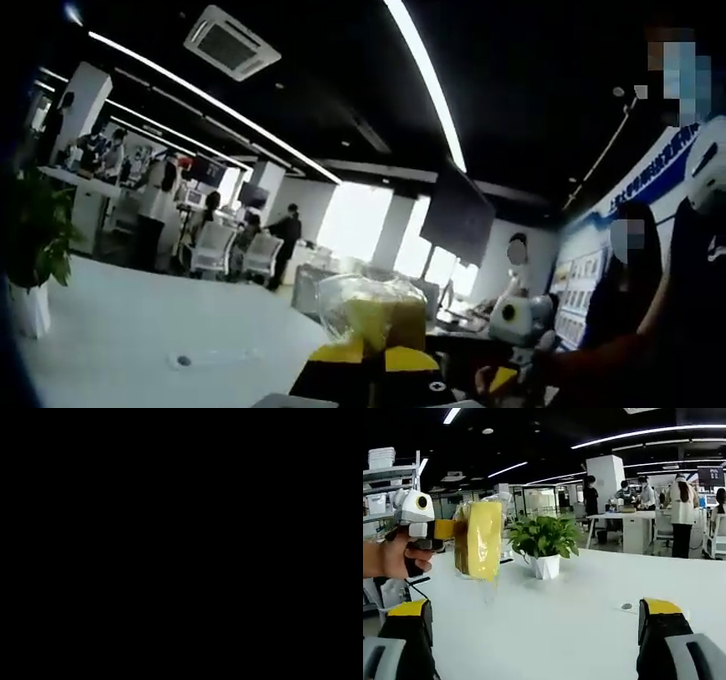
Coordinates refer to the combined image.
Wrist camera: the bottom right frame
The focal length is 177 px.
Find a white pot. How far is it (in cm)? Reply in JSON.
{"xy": [548, 568], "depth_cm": 85.1}
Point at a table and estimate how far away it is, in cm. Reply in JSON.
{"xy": [601, 620], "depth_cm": 49.7}
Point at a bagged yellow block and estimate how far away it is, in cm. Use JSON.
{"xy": [479, 539], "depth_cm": 18.3}
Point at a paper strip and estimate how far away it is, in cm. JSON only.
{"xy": [628, 606], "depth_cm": 53.3}
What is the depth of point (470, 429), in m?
3.014
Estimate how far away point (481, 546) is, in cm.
18.3
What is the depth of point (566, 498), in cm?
558.8
